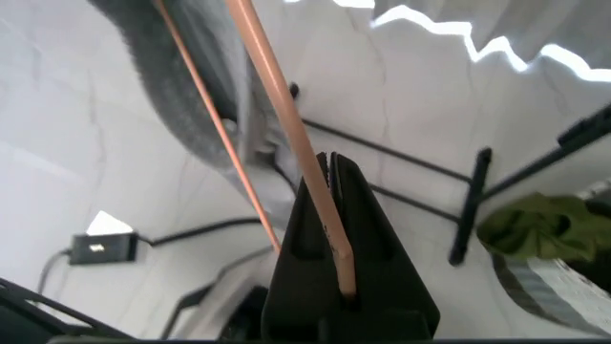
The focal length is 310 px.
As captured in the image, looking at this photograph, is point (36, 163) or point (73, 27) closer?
point (36, 163)

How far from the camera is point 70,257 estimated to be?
1.054 m

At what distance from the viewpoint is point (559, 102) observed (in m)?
1.085

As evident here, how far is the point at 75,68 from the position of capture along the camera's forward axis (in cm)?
139.8

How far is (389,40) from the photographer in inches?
48.61

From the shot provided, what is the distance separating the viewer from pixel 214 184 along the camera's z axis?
1.123 meters

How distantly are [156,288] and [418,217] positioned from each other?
0.910 m

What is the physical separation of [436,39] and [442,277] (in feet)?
2.942

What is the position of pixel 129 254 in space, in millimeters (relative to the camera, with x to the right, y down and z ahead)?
(-592, 279, 1045)

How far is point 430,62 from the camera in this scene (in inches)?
46.73

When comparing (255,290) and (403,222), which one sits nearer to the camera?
(255,290)

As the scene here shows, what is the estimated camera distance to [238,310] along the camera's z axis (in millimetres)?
745

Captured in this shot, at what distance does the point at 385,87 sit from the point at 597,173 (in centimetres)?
75.7

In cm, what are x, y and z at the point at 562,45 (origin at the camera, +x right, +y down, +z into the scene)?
(92.0, -45.1, 107.6)

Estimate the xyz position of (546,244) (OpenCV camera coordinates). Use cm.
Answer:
(41.4, 12.1, 51.7)

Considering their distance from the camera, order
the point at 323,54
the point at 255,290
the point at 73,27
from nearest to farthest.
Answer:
the point at 255,290 → the point at 323,54 → the point at 73,27

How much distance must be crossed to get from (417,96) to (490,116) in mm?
263

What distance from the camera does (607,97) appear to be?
3.524 ft

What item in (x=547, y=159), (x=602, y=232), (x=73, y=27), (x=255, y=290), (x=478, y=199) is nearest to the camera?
(x=602, y=232)

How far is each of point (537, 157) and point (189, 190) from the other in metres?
1.221

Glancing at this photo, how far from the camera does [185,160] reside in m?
1.169

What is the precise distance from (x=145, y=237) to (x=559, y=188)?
1419 millimetres

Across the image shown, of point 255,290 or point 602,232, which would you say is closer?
point 602,232
